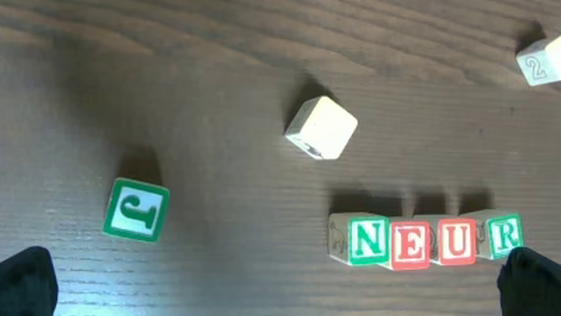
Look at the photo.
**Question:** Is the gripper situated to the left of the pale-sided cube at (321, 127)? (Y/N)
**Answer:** Y

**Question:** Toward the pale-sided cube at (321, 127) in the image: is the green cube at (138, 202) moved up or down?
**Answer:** up

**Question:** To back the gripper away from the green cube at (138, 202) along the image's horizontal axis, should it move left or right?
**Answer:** right

